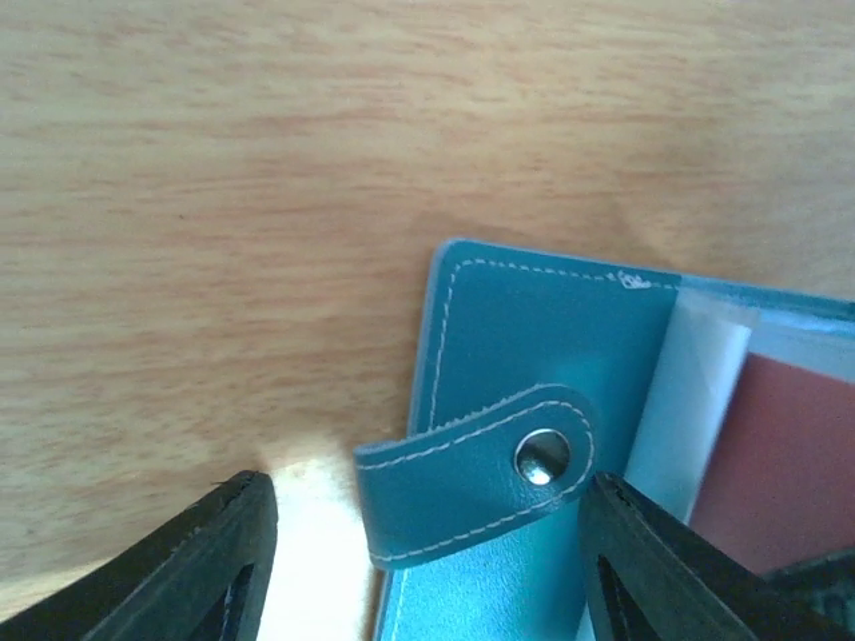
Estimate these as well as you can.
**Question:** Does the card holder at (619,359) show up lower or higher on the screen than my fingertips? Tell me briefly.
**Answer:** In the frame, the card holder at (619,359) appears higher than the fingertips.

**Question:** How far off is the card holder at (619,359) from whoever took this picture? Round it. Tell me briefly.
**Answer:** It's roughly 4in from the lens.

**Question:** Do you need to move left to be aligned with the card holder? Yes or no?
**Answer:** No.

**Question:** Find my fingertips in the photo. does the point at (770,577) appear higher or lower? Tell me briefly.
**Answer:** In the photo, the point at (770,577) appears lower than the fingertips.

